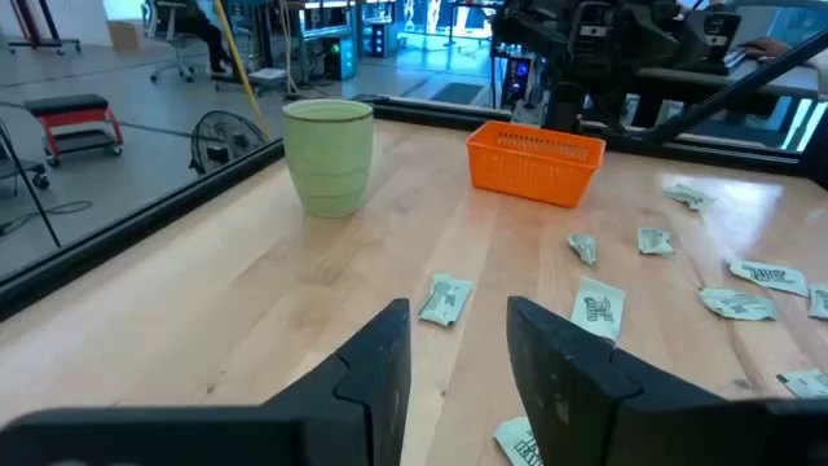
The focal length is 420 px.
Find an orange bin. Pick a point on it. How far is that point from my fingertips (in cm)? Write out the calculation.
Where the fingertips would meet: pixel (456, 311), depth ≈ 11.0 cm
Orange bin: pixel (536, 163), depth ≈ 45.4 cm
Ahead = object depth − fingertip depth = 45.4 − 11.0 = 34.4 cm
Right of the fingertips ≈ 11.9 cm
Down from the fingertips ≈ -9.9 cm
Straight-line distance = √(ahead² + right² + down²) = √(34.4² + 11.9² + (-9.9)²) = 37.7 cm
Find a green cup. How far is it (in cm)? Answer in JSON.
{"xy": [329, 123], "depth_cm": 36.7}
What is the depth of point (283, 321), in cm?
29.5
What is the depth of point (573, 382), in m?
0.070
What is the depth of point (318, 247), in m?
0.379
